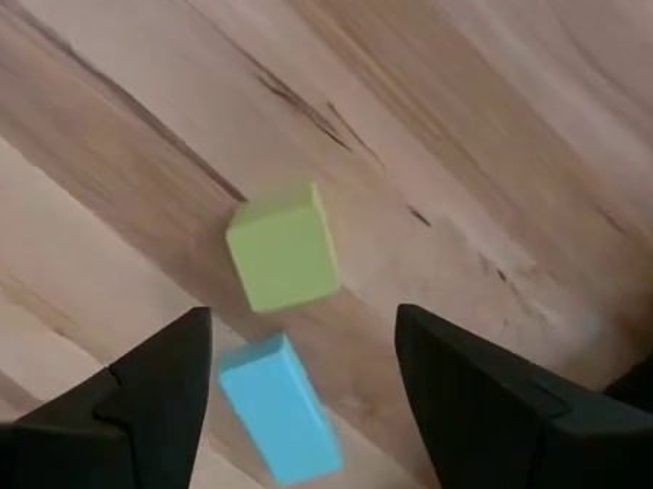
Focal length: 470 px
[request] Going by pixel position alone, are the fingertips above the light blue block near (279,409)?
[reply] Yes.
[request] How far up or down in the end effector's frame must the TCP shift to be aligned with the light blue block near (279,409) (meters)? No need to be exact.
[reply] Go 0.07 meters down.
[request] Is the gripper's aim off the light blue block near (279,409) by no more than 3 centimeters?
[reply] no
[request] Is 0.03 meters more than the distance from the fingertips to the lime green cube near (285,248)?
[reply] no
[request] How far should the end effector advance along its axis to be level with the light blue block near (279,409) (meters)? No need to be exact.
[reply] 0.06 meters in the pointing direction.
